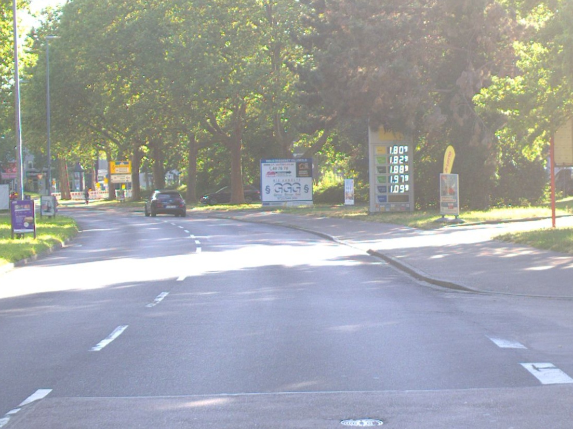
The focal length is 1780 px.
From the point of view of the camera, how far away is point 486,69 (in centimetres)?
6216

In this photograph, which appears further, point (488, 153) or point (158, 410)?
point (488, 153)

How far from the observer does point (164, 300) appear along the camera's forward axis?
2398cm

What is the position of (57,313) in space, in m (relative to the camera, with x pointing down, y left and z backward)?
(1.23, 2.85, -22.33)

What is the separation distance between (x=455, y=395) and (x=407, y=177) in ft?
193

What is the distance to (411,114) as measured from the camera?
71.4 m

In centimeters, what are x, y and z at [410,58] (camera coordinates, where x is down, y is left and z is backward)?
(-614, -489, -7030)

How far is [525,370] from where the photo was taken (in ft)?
47.1

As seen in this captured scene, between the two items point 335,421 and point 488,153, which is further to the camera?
point 488,153

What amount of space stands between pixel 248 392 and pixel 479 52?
53.2 meters

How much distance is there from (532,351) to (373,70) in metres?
50.2

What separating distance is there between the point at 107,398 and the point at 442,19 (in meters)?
50.5

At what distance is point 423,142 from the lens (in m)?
71.4

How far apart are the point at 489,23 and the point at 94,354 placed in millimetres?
47462

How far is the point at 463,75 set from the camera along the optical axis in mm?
65285

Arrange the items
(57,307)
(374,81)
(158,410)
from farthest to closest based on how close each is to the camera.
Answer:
(374,81)
(57,307)
(158,410)

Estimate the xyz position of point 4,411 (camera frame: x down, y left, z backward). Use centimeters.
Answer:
(135, 195, -1235)

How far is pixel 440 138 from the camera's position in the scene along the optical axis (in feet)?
235

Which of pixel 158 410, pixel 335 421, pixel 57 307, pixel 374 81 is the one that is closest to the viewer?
pixel 335 421

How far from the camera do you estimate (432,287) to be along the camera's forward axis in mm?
26256

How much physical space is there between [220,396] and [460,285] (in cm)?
1299

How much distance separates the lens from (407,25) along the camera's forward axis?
206ft
